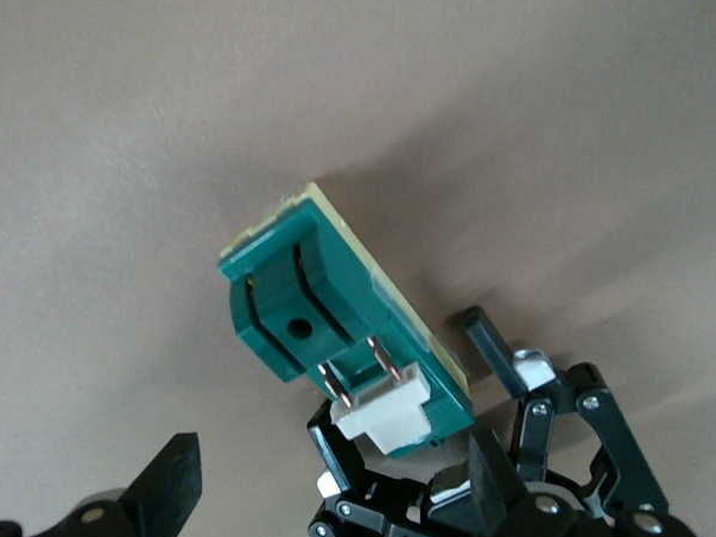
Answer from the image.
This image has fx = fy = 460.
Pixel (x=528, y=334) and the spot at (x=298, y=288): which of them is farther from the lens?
Pixel (x=528, y=334).

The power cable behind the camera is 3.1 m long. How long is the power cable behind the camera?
The power cable is 3.1 m long.

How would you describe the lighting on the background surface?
Dim and uneven, with soft shadows

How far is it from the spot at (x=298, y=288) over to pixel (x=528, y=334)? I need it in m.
Somewhere around 0.113 m.

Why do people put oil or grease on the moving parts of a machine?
Oil or grease reduces friction and wear between the moving parts.

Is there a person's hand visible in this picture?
No, there is no hand visible in the picture.

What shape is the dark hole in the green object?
Round

